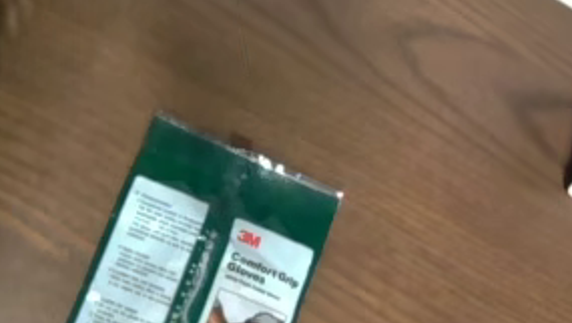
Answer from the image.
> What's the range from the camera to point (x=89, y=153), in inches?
16.5 in
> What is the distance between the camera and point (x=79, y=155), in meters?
0.416 m
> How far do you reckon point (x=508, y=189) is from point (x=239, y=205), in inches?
8.6 in
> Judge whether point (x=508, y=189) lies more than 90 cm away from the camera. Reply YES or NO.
NO
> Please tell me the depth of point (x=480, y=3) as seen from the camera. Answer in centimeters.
54.0 cm
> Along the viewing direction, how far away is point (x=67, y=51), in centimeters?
42.7 cm
